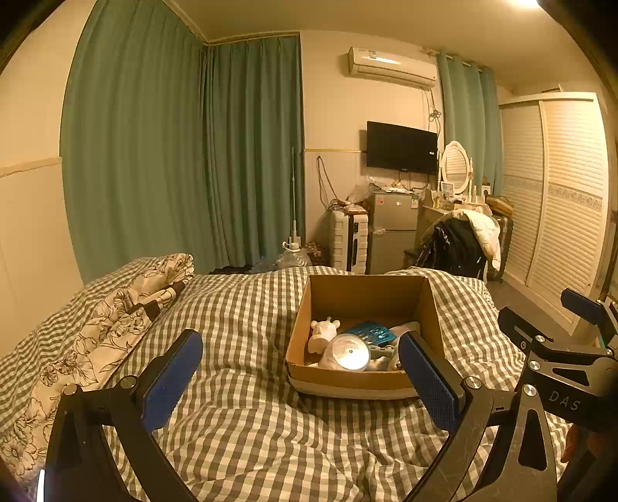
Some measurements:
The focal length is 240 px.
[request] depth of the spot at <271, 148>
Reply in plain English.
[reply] It's roughly 80.2 inches from the lens.
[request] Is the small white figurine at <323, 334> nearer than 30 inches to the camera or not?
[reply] Yes
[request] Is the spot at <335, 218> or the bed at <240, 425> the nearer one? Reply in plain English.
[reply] It's the bed at <240, 425>.
